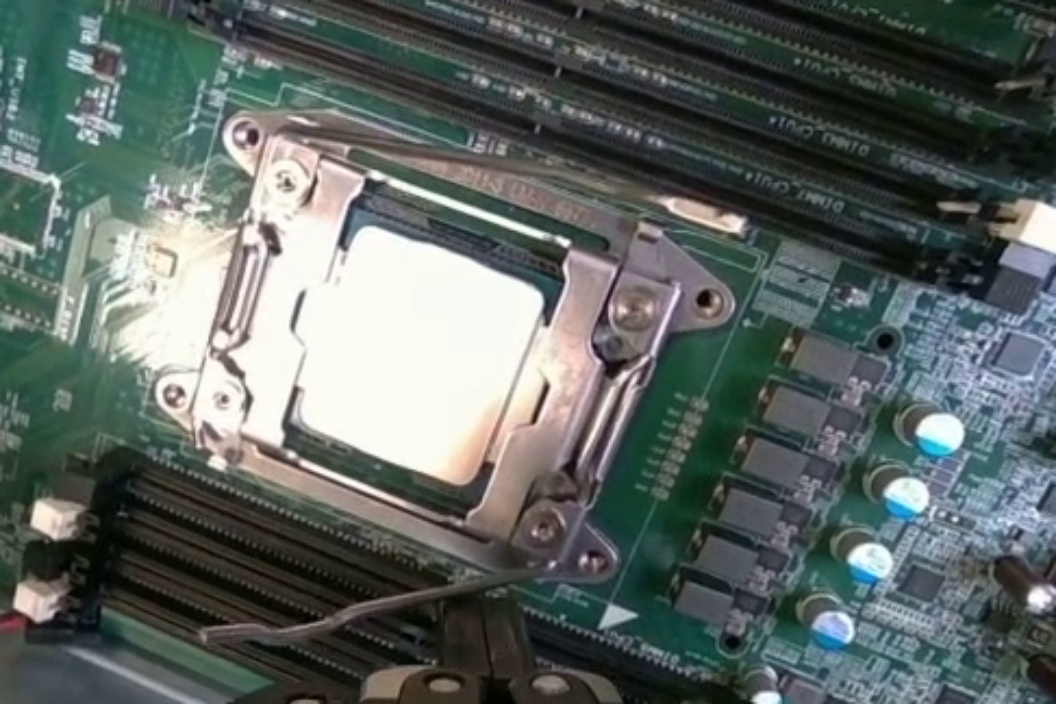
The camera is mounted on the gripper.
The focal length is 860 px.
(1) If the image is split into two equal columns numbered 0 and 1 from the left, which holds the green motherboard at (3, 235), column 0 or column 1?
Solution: Column 0
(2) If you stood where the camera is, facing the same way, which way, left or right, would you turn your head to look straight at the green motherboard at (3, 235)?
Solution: Left
